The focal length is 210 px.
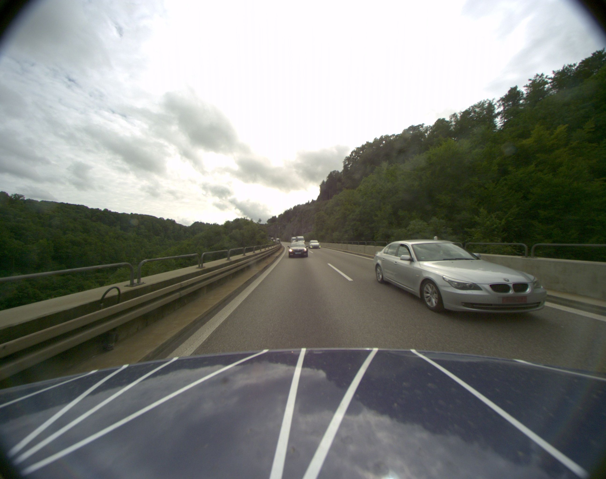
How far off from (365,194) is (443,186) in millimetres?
11643

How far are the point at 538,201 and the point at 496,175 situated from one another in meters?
6.13

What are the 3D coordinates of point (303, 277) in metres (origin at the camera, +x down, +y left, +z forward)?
(1.60, 0.05, 9.48)

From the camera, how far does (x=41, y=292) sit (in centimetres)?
227

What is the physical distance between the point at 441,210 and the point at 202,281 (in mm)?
26154

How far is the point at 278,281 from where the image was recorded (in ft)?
29.5

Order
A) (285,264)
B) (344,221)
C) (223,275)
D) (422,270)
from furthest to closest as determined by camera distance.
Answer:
(344,221), (285,264), (223,275), (422,270)

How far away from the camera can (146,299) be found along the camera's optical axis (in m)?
3.66

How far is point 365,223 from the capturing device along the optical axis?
40544 mm

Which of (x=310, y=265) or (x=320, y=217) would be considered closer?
(x=310, y=265)

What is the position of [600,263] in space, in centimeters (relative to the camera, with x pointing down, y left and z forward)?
(165, -2335, 1675)

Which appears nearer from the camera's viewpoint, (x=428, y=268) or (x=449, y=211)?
(x=428, y=268)

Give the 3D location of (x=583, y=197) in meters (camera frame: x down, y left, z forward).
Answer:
(-3.57, -22.34, 17.04)

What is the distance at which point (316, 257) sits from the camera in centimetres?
1905

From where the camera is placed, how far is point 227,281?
25.2 ft

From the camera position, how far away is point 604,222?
50.2ft

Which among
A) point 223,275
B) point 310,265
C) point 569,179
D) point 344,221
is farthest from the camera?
point 344,221

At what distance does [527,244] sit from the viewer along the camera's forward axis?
18434 mm

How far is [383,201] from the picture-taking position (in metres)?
32.0

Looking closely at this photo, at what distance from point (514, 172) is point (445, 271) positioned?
3138 centimetres

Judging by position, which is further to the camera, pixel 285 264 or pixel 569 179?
pixel 569 179

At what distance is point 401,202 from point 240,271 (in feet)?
86.1

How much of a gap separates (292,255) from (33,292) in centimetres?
1699
